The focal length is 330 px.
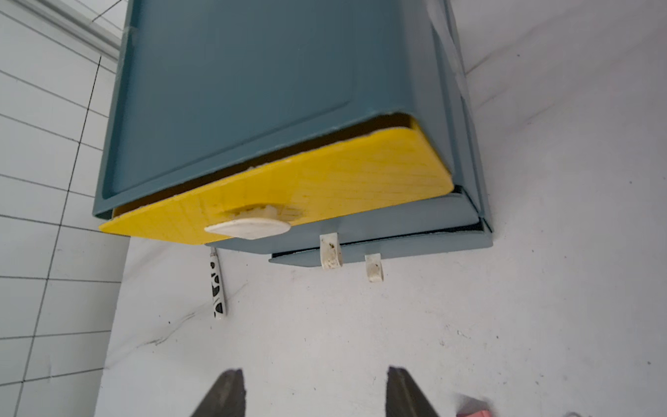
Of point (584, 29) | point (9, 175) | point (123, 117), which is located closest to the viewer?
point (123, 117)

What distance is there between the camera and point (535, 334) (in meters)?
0.25

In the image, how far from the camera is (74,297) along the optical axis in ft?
1.74

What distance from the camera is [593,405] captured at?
230mm

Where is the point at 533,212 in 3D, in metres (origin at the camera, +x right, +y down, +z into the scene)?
(0.155, 0.003, 0.270)

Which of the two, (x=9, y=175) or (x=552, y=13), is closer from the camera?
(x=552, y=13)

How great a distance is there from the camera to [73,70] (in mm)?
539

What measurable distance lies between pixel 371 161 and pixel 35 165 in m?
0.61

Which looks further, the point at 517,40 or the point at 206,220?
the point at 517,40

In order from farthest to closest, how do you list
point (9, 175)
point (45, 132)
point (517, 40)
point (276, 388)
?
point (45, 132) → point (9, 175) → point (276, 388) → point (517, 40)

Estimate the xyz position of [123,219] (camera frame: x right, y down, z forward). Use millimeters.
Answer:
(-107, 5, 162)

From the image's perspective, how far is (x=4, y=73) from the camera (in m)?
0.46

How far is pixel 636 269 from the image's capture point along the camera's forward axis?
0.765ft

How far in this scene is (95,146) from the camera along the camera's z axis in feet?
1.86

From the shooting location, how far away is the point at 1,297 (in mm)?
453

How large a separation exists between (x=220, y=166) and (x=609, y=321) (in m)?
0.27

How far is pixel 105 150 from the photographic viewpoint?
18.3 cm

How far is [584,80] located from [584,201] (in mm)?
91

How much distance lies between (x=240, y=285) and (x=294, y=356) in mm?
112

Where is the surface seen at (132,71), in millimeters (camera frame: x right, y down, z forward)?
(-125, -79, 195)

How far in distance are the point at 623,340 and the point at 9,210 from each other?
713mm

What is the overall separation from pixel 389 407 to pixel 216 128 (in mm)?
115
